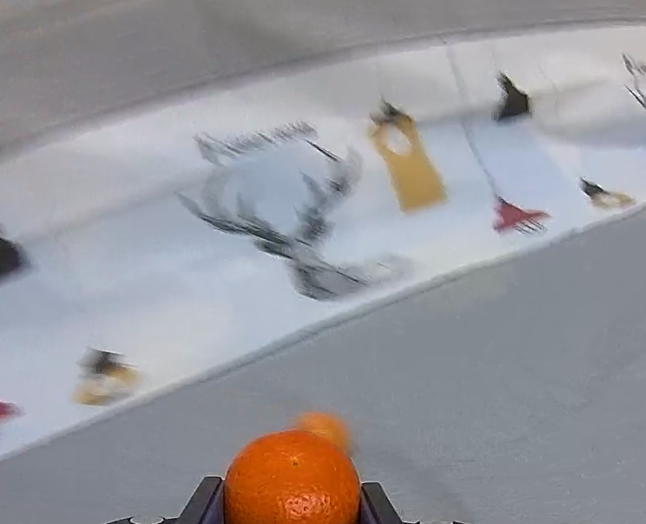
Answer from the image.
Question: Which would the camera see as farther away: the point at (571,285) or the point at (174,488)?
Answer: the point at (571,285)

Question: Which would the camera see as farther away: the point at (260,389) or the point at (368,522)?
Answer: the point at (260,389)

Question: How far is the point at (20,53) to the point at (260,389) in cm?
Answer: about 41.8 centimeters

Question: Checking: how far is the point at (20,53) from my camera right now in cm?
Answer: about 55.2 centimeters

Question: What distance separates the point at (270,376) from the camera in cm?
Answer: about 50.4 centimeters

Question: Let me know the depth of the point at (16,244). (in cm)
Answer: about 56.2 centimeters

